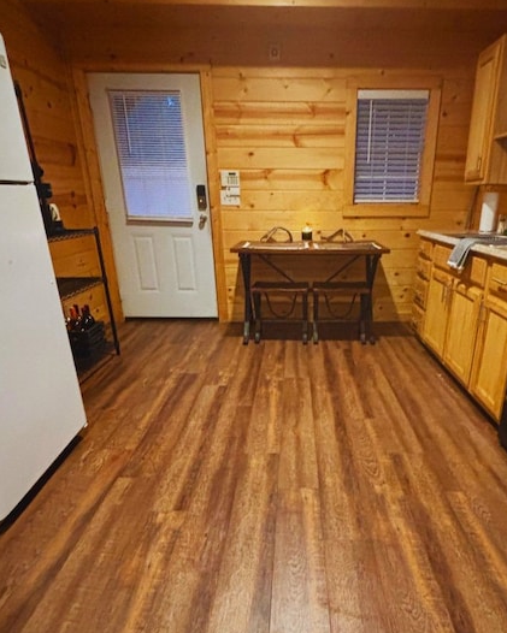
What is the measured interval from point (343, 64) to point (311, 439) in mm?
3010

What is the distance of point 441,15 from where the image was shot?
2735mm

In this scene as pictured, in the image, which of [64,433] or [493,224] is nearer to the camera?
[64,433]

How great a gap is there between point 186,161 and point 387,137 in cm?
178

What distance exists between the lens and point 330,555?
133 cm

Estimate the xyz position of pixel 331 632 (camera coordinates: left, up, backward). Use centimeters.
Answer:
(-24, -94, -108)

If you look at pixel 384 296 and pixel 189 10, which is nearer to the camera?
pixel 189 10

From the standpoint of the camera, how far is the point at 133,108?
3.51 metres

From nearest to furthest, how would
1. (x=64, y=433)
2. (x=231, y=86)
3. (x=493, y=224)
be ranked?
(x=64, y=433) < (x=493, y=224) < (x=231, y=86)

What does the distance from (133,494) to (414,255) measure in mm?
3007

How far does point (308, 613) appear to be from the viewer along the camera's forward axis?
114 cm

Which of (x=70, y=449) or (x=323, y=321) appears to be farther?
(x=323, y=321)

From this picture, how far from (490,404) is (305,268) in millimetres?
2053

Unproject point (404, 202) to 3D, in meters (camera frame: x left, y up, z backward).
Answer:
(-1.40, 1.03, -3.38)

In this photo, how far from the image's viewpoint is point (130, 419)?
2303 mm

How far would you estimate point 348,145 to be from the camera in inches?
130

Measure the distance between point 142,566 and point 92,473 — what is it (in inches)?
24.7

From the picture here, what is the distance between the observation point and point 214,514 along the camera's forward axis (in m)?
1.57

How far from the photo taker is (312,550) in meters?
1.35

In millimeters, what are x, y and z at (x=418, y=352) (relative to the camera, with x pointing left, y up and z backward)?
(-1386, -302, -3007)

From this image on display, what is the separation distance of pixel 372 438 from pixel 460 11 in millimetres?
3070

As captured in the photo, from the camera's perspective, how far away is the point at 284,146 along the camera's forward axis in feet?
11.1

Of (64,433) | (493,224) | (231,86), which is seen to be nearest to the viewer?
(64,433)
